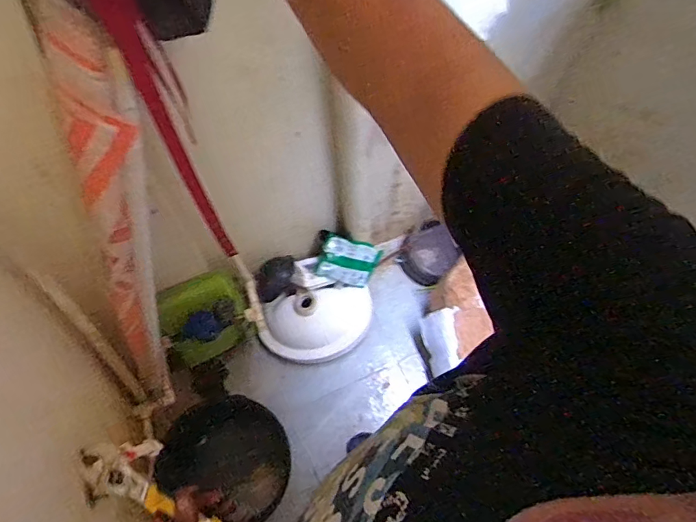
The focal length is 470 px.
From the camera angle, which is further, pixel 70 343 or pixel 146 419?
pixel 146 419

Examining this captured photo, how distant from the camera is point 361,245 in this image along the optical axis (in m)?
1.561

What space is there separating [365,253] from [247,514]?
84.0 cm

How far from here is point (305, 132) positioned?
1.369 m

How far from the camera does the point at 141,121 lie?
2.482ft

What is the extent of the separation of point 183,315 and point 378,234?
2.491ft

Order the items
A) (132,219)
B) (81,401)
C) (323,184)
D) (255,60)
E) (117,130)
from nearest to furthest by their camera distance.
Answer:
(117,130) < (132,219) < (81,401) < (255,60) < (323,184)

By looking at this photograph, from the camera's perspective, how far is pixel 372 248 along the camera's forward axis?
1594mm

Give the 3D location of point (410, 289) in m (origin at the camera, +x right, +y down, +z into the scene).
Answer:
(0.231, 0.104, 1.731)

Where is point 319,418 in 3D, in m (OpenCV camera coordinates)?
(-0.095, 0.530, 1.581)

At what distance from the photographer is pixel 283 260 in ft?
5.092

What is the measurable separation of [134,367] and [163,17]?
0.955 m

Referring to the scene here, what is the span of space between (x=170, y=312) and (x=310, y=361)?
492 mm

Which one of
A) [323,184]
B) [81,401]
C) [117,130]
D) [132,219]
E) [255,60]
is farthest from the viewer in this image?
[323,184]

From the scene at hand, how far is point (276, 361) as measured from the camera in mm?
1631

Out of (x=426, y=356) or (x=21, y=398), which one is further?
(x=426, y=356)

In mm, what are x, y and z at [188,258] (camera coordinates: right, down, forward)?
(-476, -7, 1402)

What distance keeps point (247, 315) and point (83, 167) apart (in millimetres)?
779

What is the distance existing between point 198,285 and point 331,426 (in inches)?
25.34

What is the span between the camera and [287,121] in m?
1.380

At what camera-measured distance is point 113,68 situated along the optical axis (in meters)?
0.685

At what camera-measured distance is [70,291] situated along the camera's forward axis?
42.00 inches

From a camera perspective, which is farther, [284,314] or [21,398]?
[284,314]
